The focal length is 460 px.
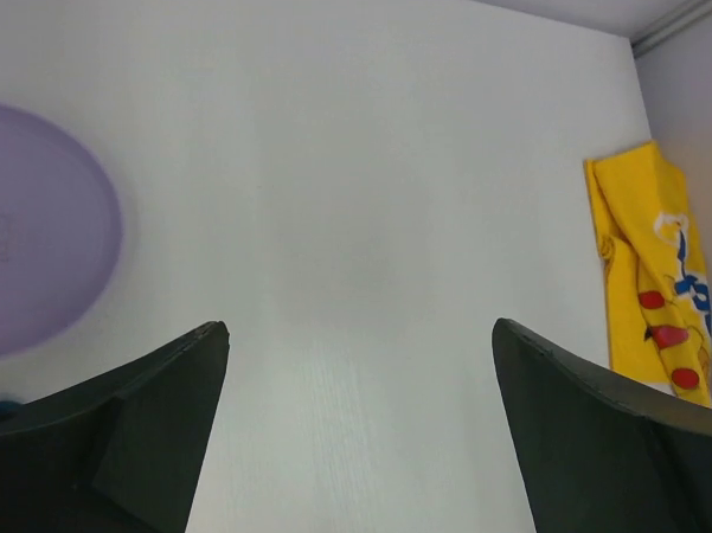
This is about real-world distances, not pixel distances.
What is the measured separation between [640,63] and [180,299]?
875mm

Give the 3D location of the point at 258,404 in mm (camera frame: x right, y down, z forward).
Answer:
(-89, 127, 423)

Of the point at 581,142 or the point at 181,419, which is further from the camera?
the point at 581,142

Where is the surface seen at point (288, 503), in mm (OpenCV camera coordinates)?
(-62, 218, 419)

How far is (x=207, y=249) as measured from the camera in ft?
1.412

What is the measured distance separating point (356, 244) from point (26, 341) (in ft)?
0.999

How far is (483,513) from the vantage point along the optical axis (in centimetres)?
50.6

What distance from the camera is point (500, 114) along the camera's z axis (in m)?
0.636

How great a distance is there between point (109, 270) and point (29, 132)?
134 millimetres

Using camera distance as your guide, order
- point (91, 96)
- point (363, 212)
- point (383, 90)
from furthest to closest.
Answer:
point (383, 90)
point (363, 212)
point (91, 96)

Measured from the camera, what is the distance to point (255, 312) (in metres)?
0.438

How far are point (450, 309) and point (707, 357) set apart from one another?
48.4 centimetres

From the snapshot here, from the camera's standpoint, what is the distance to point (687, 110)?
76.1 cm

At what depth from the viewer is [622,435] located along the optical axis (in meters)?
0.074

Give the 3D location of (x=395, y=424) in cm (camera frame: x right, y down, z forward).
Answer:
(4.1, 16.4, 47.8)

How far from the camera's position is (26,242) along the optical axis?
1.213ft

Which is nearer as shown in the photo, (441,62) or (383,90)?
(383,90)

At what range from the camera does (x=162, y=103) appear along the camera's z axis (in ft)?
1.445

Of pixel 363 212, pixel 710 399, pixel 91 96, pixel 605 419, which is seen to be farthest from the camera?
pixel 710 399

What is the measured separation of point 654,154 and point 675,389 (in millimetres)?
360

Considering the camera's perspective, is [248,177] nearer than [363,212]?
Yes

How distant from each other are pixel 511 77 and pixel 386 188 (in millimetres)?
291

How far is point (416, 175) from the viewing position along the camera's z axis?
0.550 meters
